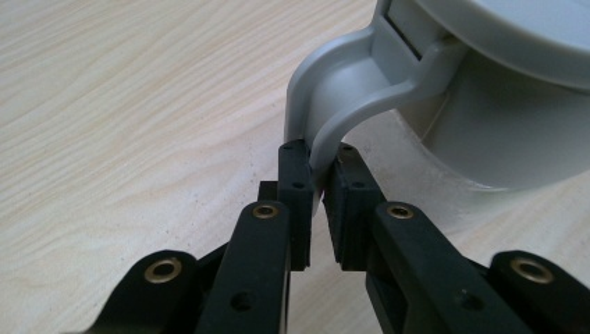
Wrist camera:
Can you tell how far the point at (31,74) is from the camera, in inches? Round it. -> 8 in
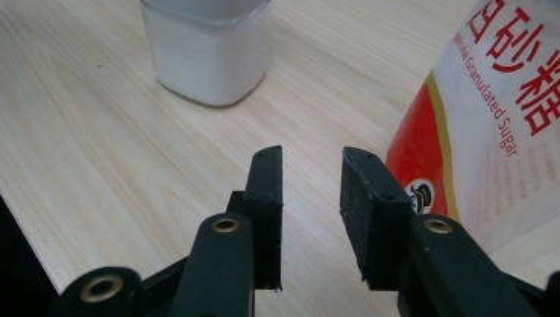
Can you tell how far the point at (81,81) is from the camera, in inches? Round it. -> 9 in
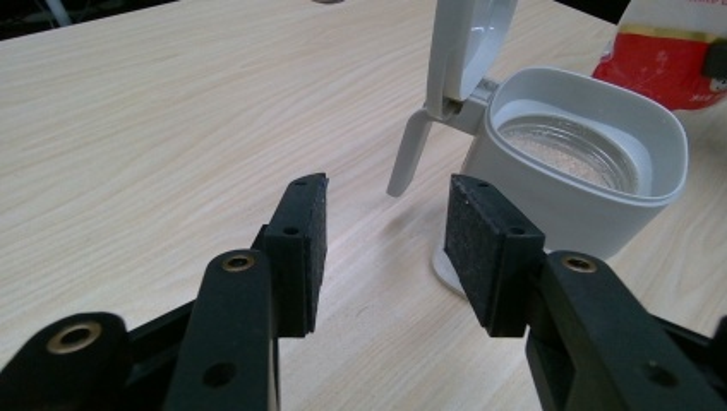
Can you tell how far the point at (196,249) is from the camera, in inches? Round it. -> 9 in
